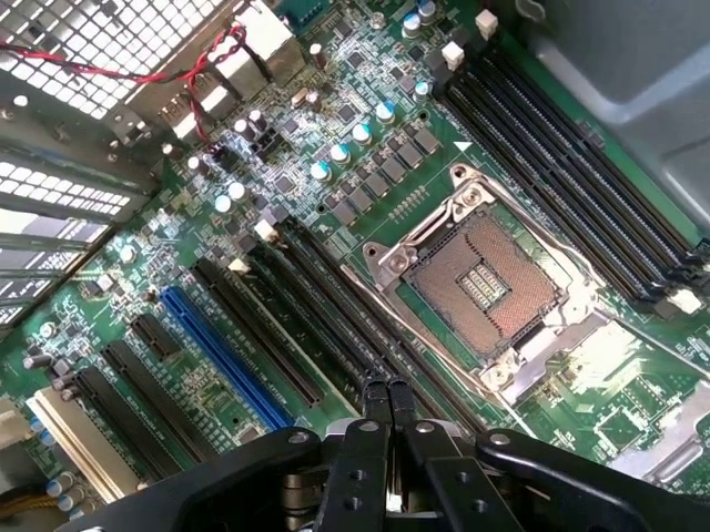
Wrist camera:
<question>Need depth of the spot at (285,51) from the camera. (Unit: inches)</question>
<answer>7.5 inches.</answer>
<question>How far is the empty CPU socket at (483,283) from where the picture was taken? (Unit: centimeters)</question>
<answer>20.5 centimeters.</answer>
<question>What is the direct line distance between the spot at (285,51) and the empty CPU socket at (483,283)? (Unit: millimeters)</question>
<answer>138 millimeters.</answer>
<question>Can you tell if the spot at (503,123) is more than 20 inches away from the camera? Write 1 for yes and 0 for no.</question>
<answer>0</answer>
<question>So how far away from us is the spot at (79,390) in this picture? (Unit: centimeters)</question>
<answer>21.3 centimeters.</answer>
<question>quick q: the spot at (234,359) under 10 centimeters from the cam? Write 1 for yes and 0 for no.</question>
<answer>0</answer>
